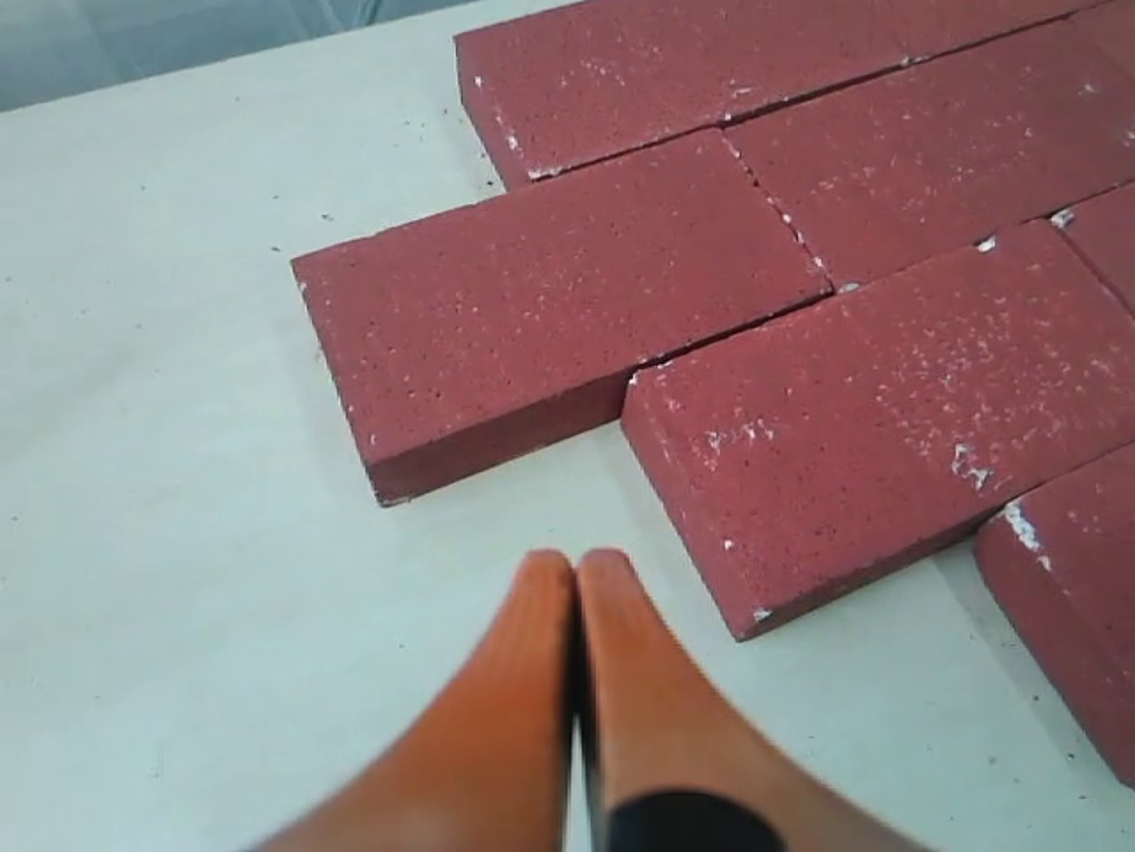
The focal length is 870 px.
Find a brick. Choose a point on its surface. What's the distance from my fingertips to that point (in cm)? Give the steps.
Where the fingertips would meet: at (577, 619), depth ≈ 12.0 cm
Brick: at (486, 329), depth ≈ 40.9 cm
Ahead = object depth − fingertip depth = 40.9 − 12.0 = 28.9 cm
Right of the fingertips ≈ -3.8 cm
Down from the fingertips ≈ -5.9 cm
Straight-line distance = √(ahead² + right² + down²) = √(28.9² + (-3.8)² + (-5.9)²) = 29.7 cm
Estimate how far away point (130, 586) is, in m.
0.395
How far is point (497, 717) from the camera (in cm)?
7.6
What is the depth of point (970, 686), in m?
0.385
